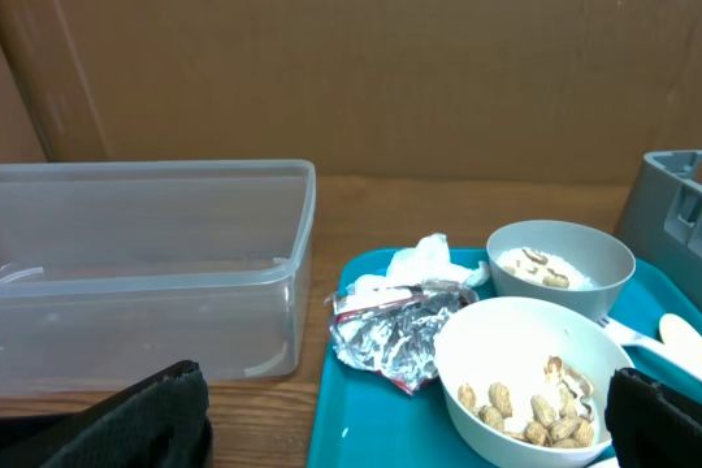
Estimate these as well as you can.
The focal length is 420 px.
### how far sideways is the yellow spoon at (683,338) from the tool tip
right 213 millimeters

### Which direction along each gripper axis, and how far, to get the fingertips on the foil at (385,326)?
left 16 millimeters, down 122 millimeters and forward 174 millimeters

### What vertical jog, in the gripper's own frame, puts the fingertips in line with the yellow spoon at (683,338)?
down 143 millimeters

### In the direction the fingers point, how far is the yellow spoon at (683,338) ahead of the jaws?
186 millimeters

